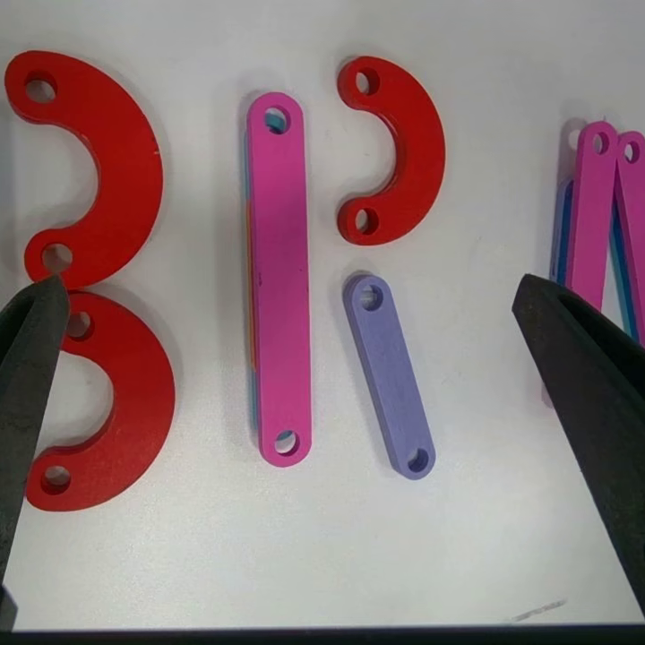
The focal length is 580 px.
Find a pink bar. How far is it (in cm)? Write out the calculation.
Location: (278, 234)
Opposite edges: (275, 93), (283, 466)
Apparent span = √((283 − 275)² + (466 − 93)²) = 373 px
Actual span ≈ 13.2 cm
Depth = focal length × actual span ÷ apparent span = 580 × 13.2 ÷ 373 = 20.5 cm
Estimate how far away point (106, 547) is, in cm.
20.0
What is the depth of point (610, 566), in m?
0.292
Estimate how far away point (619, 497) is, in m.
0.089
